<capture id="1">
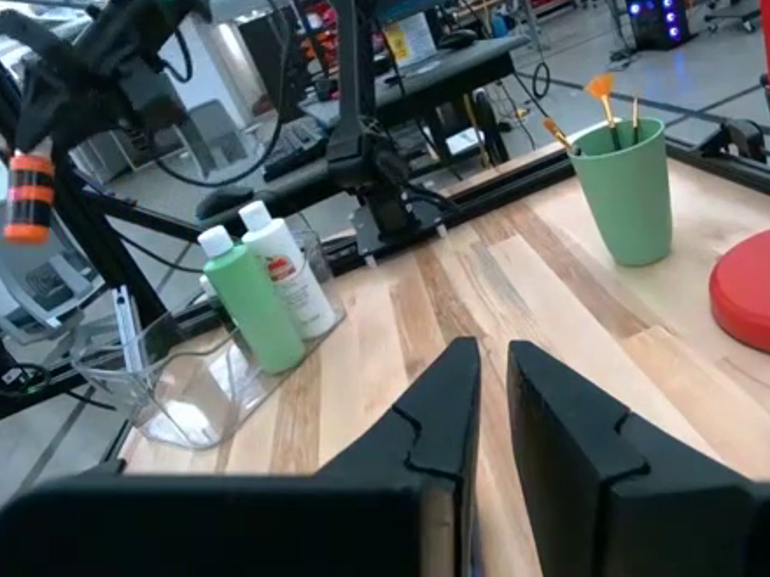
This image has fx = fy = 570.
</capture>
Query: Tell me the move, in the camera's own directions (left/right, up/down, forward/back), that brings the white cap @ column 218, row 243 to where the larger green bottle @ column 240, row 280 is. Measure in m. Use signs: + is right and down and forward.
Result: [0.022, 0.037, 0.002]
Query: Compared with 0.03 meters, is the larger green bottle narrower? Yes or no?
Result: No.
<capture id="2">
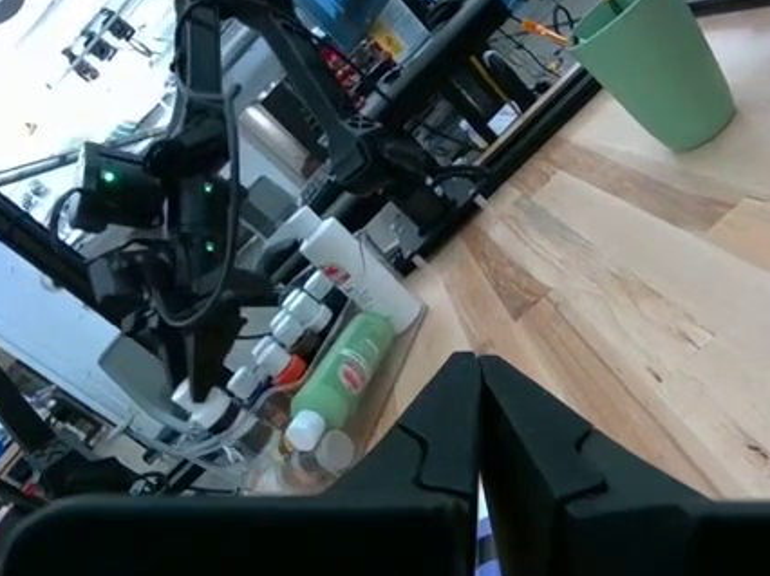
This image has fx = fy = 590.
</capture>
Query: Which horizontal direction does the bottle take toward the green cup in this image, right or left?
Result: right
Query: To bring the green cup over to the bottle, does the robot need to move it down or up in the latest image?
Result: down
